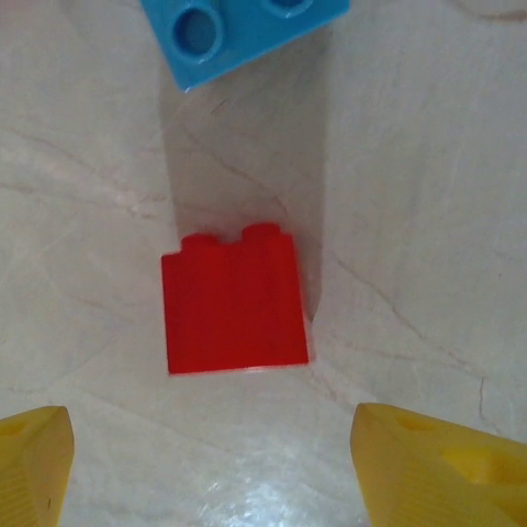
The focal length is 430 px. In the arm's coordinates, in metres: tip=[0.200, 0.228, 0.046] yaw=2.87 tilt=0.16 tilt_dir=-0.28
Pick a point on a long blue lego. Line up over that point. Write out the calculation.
Long blue lego: at (206, 37)
Spot straight below the gripper: (229, 328)
Gap right in the image ≈ -0.002 m
Gap up in the image ≈ 0.074 m
Image right, in the arm's axes = (cos(yaw), sin(yaw)) = (cos(2.87), sin(2.87)) = (-0.963, 0.268)
Image up, in the arm's axes = (-sin(yaw), cos(yaw)) = (-0.268, -0.963)
Move = gap right × image right + gap up × image up = -0.002 × (-0.963, 0.268) + 0.074 × (-0.268, -0.963) = (-0.018, -0.072) m
Goal = tip + move = (0.200, 0.228) + (-0.018, -0.072) = (0.182, 0.156) m
Length of the move = √((-0.018)² + (-0.072)²) = 0.074 m
Already lined up (within 0.02 m)? 0.074 ≥ 0.02, so no
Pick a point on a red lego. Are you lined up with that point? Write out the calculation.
Red lego: at (234, 307)
Spot straight below the gripper: (229, 328)
Gap right in the image ≈ 0.004 m
Gap up in the image ≈ 0.021 m
Image right, in the arm's axes = (cos(yaw), sin(yaw)) = (cos(2.87), sin(2.87)) = (-0.963, 0.268)
Image up, in the arm's axes = (-sin(yaw), cos(yaw)) = (-0.268, -0.963)
Move = gap right × image right + gap up × image up = 0.004 × (-0.963, 0.268) + 0.021 × (-0.268, -0.963) = (-0.009, -0.019) m
Goal = tip + move = (0.200, 0.228) + (-0.009, -0.019) = (0.191, 0.209) m
Length of the move = √((-0.009)² + (-0.019)²) = 0.021 m
Lined up (within 0.02 m)? 0.021 ≥ 0.02, so no
